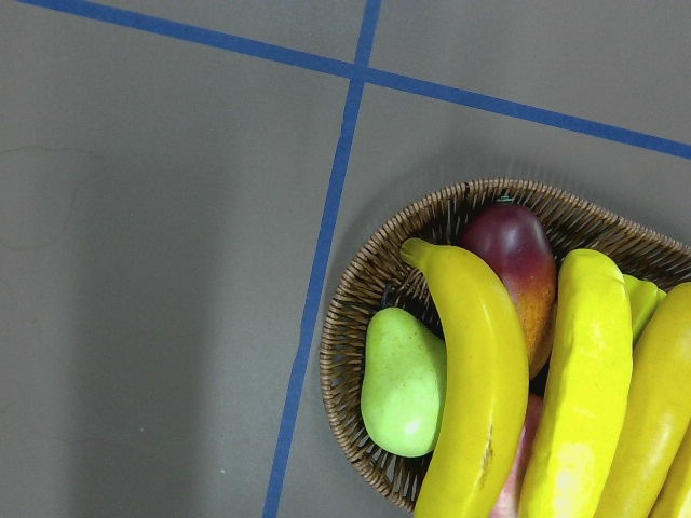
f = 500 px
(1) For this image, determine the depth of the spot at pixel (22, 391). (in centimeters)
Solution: about 33.9 cm
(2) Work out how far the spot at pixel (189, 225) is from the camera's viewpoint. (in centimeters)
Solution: about 33.9 cm
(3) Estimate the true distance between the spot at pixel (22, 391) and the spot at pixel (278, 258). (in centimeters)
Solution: about 19.6 cm
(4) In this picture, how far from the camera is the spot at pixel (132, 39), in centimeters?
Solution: about 32.4 cm
